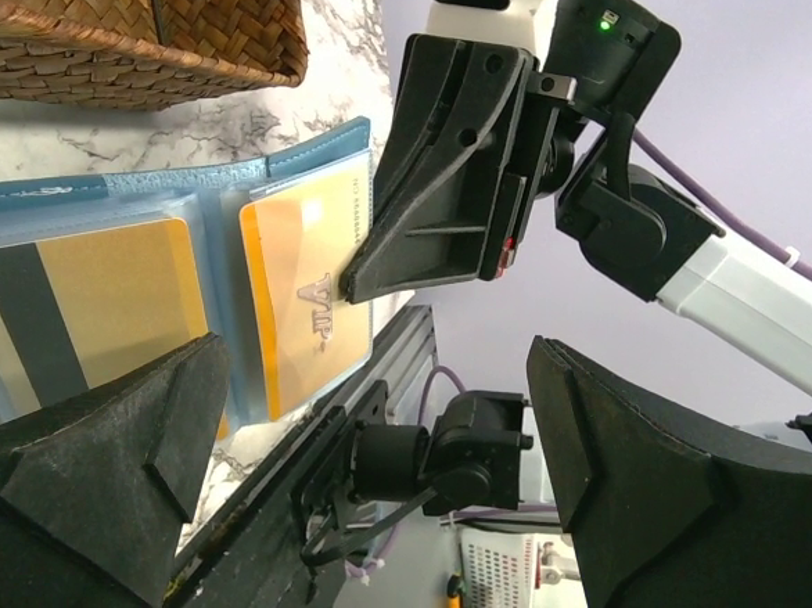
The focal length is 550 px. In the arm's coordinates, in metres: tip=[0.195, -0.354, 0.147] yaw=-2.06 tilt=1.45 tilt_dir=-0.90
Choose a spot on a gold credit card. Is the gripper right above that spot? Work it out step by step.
Gold credit card: at (305, 230)
Spot straight below the gripper: (6, 365)
Error right in the image ≈ 0.007 m
Error up in the image ≈ 0.041 m
Image right, in the arm's axes = (cos(yaw), sin(yaw)) = (cos(-2.06), sin(-2.06)) = (-0.470, -0.883)
Image up, in the arm's axes = (-sin(yaw), cos(yaw)) = (0.883, -0.470)
Move = error right · image right + error up · image up = 0.007 · (-0.470, -0.883) + 0.041 · (0.883, -0.470) = (0.033, -0.025) m
Target = tip + move = (0.195, -0.354) + (0.033, -0.025) = (0.228, -0.379) m
Distance to move = √(0.033² + (-0.025)²) = 0.041 m
Lined up (within 0.02 m)? 0.041 ≥ 0.02, so no
